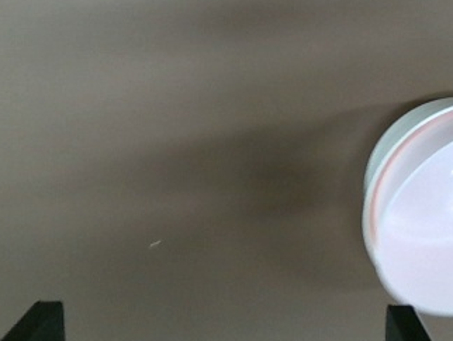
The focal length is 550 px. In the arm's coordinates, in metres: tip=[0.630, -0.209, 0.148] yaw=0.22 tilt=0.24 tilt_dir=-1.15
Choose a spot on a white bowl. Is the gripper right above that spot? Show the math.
White bowl: pixel (390, 152)
Spot straight below the gripper: (229, 130)
Offset right in the image ≈ 0.086 m
Offset up in the image ≈ -0.006 m
Image right, in the arm's axes = (cos(yaw), sin(yaw)) = (cos(0.22), sin(0.22)) = (0.976, 0.218)
Image up, in the arm's axes = (-sin(yaw), cos(yaw)) = (-0.218, 0.976)
Move = offset right * image right + offset up * image up = 0.086 * (0.976, 0.218) + (-0.006) * (-0.218, 0.976) = (0.085, 0.013) m
Target = tip + move = (0.630, -0.209) + (0.085, 0.013) = (0.715, -0.196) m
Length of the move = sqrt(0.085^2 + 0.013^2) = 0.086 m
Lined up (within 0.02 m)? 0.086 >= 0.02, so no
